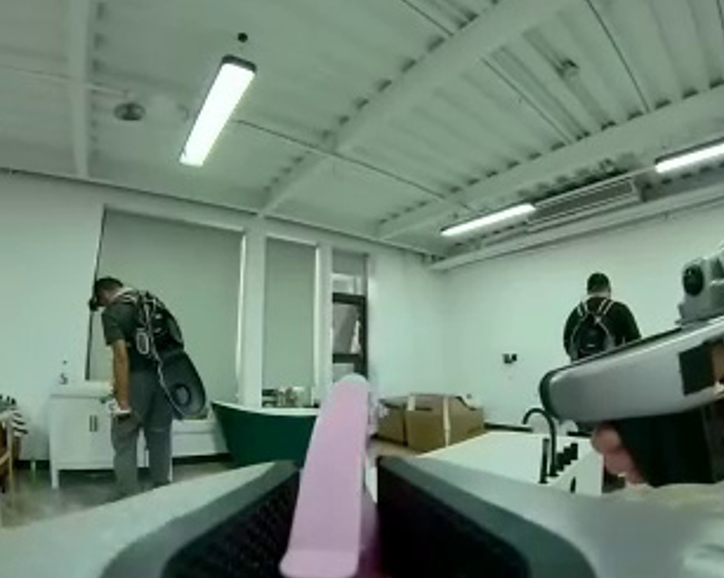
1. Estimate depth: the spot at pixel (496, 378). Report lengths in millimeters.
Approximately 5054 millimeters
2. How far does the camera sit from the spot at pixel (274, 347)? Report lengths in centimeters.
Approximately 419.0 centimeters
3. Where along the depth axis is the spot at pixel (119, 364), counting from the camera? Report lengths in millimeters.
Approximately 1944 millimeters
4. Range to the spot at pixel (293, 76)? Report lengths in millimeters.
Approximately 2196 millimeters
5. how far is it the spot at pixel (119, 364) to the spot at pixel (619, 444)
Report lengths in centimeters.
Approximately 248.5 centimeters
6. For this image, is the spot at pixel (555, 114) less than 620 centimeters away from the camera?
Yes
